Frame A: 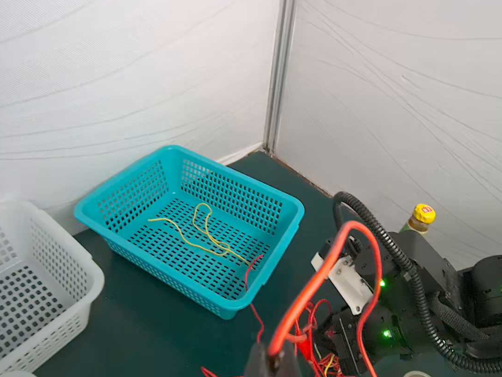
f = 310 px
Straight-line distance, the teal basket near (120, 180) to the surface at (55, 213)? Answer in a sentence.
A straight line from the teal basket near (120, 180) to the surface at (55, 213) would be 13.7 cm long.
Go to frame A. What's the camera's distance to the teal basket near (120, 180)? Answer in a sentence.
Along the camera's viewing axis, the teal basket near (120, 180) is 62.1 cm out.
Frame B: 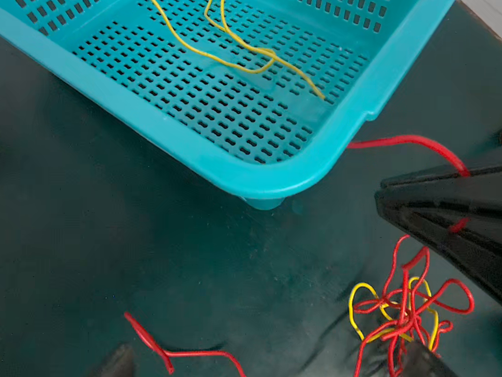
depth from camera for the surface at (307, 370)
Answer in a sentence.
Measured from the camera, the surface at (307, 370) is 25.5 cm away.
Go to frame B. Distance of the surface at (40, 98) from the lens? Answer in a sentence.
From where the picture was taken, the surface at (40, 98) is about 30.7 cm away.
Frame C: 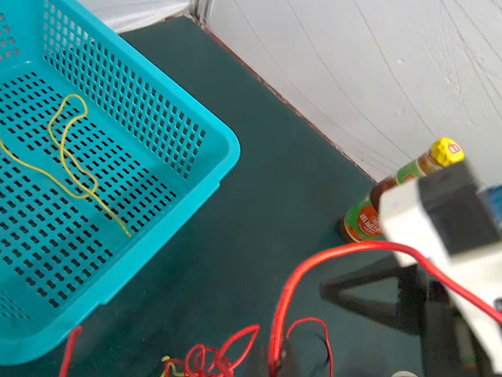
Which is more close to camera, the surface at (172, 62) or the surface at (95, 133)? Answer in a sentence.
Of the surface at (172, 62) and the surface at (95, 133), the lower depth value goes to the surface at (95, 133).
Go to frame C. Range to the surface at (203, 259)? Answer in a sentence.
The depth at the surface at (203, 259) is 37.6 cm.
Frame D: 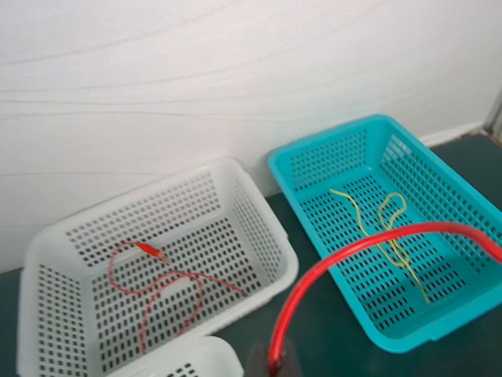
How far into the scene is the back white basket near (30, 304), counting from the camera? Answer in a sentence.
The depth at the back white basket near (30, 304) is 43.3 cm.
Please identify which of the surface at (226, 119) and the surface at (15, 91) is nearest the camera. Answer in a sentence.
Of the surface at (15, 91) and the surface at (226, 119), the one nearer the lens is the surface at (15, 91).
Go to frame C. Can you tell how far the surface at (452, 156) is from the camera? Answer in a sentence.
The surface at (452, 156) sits 30.9 cm from the camera.
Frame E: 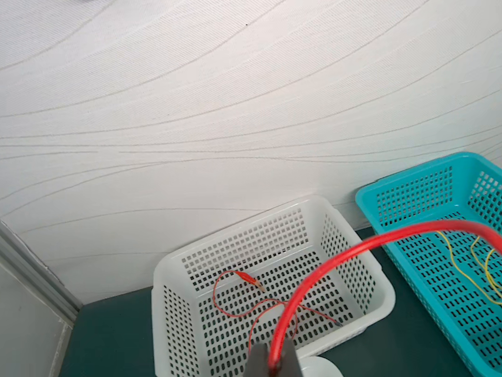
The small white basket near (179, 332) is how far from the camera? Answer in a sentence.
The z-distance from the camera to the small white basket near (179, 332) is 53.3 cm.
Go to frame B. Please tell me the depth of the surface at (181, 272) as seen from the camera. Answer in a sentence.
The surface at (181, 272) appears at a camera distance of 26.9 cm.
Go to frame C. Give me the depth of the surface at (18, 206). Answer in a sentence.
Looking through the camera, the surface at (18, 206) is about 34.0 cm away.
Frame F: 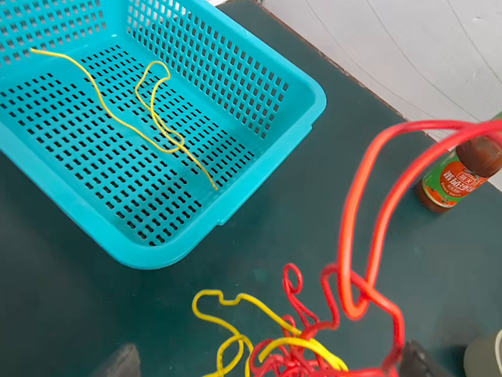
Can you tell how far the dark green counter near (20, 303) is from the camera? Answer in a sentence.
The distance between the lens and the dark green counter near (20, 303) is 26.4 cm.
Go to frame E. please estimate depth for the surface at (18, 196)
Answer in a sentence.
The surface at (18, 196) has a depth from the camera of 54.6 cm.
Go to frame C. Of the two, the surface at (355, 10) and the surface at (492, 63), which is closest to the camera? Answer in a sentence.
Comparing the surface at (355, 10) with the surface at (492, 63), the nearer to the camera is the surface at (492, 63).
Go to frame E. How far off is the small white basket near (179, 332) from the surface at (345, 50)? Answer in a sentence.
The surface at (345, 50) and the small white basket near (179, 332) sit about 49.6 cm from each other.
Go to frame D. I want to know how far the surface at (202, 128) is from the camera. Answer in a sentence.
The estimated depth of the surface at (202, 128) from the camera is 51.6 cm.
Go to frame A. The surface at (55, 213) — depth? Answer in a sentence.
The z-distance from the camera to the surface at (55, 213) is 62.2 cm.
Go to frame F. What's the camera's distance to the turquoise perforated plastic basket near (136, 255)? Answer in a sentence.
The camera's distance to the turquoise perforated plastic basket near (136, 255) comes out to 20.0 cm.
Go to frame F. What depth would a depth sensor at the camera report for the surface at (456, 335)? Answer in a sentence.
The estimated depth of the surface at (456, 335) from the camera is 33.3 cm.
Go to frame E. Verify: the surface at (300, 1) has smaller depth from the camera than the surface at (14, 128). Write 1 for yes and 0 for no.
1
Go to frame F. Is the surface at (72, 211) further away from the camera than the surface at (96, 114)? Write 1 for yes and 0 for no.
0
